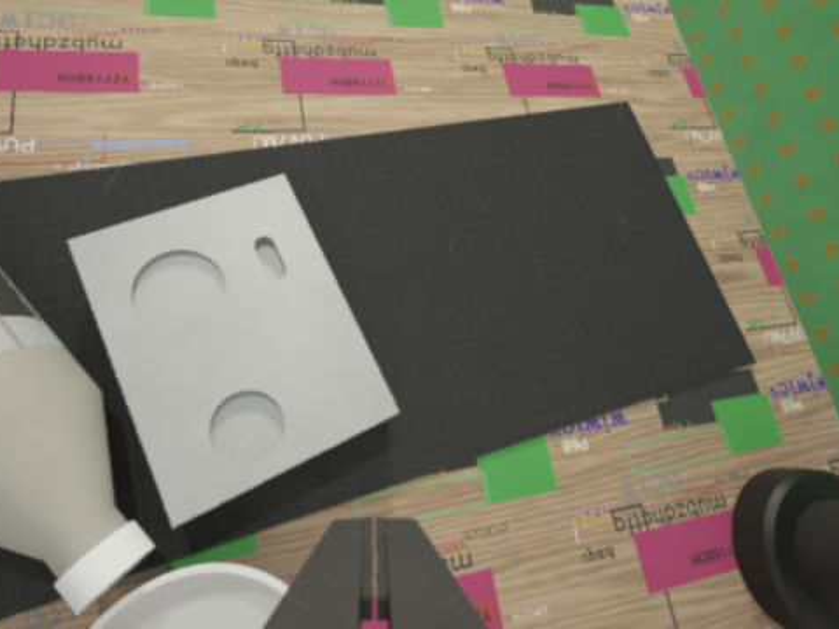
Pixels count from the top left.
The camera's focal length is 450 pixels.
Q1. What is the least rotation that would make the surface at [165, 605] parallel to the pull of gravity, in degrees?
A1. About 42 deg.

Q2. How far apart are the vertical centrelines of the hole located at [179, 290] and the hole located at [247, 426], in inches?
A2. About 3 inches.

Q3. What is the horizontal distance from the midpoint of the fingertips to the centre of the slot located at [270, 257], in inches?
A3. About 4 inches.

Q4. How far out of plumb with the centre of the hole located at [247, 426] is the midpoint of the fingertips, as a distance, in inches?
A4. About 2 inches.

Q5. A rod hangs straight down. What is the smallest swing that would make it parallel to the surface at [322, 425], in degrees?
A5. About 90 deg.

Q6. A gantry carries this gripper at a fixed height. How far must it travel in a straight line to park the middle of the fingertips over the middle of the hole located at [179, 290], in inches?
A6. About 5 inches.

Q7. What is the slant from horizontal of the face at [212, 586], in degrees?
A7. About 49 deg.

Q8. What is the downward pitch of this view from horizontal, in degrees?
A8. About 67 deg.

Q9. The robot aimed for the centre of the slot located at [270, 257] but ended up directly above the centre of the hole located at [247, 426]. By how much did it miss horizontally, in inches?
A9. About 3 inches.

